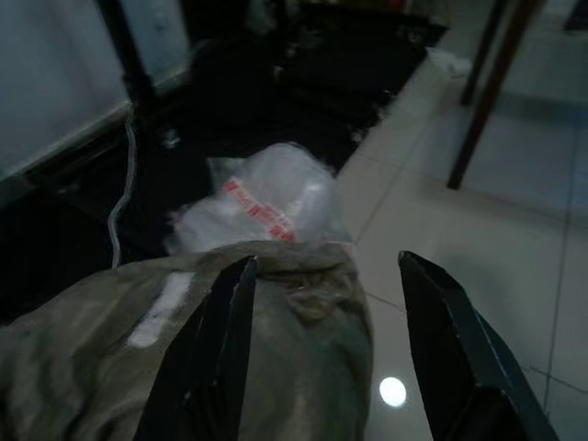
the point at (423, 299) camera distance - 92 millimetres
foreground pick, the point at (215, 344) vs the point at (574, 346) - the point at (215, 344)
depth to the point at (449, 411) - 76 millimetres
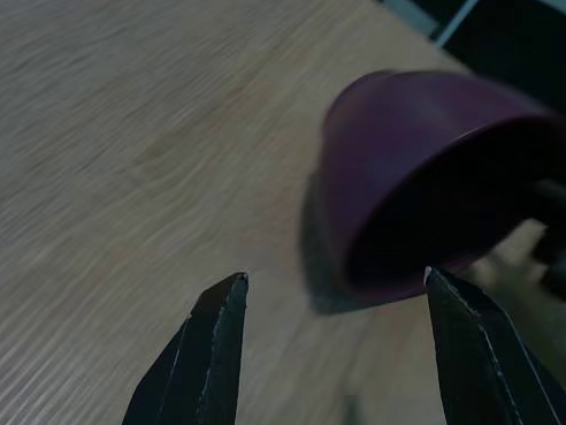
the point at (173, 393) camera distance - 69 millimetres
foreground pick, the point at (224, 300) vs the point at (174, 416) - the point at (174, 416)
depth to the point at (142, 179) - 235 millimetres
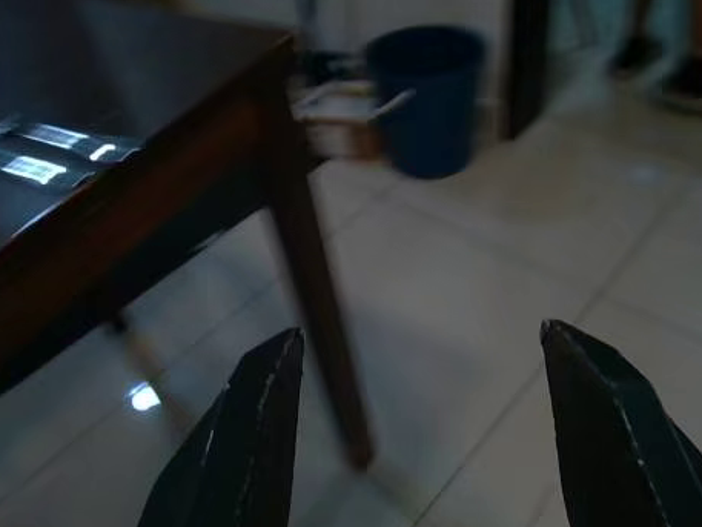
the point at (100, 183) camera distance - 399 millimetres
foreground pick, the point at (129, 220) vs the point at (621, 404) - the point at (621, 404)
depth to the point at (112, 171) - 404 millimetres
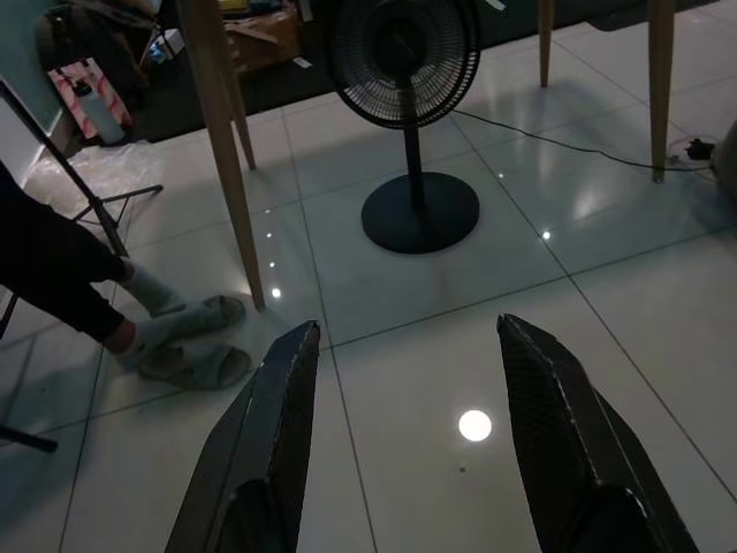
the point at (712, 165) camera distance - 1143 millimetres
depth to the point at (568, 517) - 73 millimetres
